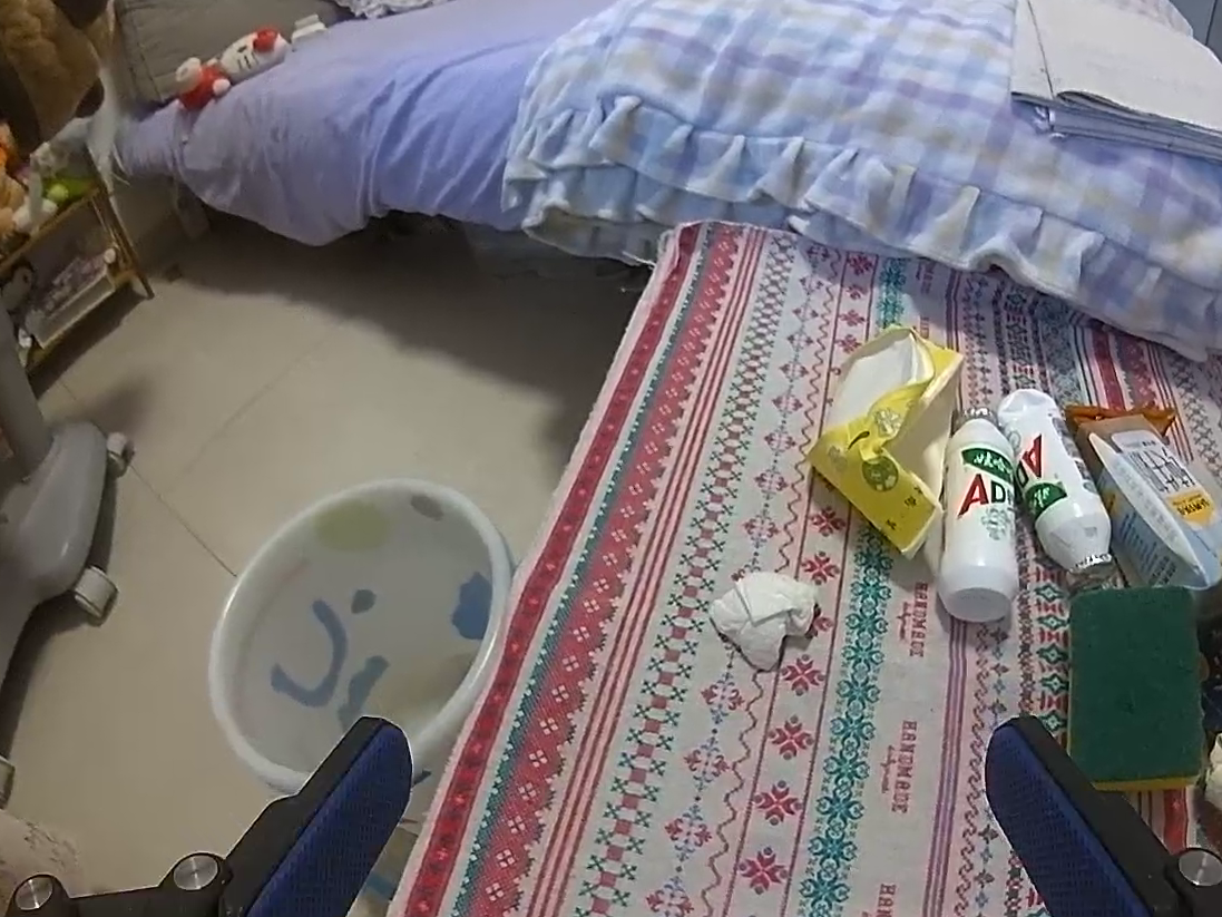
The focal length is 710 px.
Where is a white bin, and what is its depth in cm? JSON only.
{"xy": [357, 600], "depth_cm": 43.2}
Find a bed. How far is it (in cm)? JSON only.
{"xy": [837, 99], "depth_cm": 43.4}
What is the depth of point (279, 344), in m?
0.984
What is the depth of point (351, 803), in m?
0.078
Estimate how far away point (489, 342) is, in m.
0.958
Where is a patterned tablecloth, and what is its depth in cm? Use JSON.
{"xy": [680, 901], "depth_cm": 24.6}
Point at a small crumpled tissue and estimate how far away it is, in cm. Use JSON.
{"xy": [764, 615], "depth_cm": 31.2}
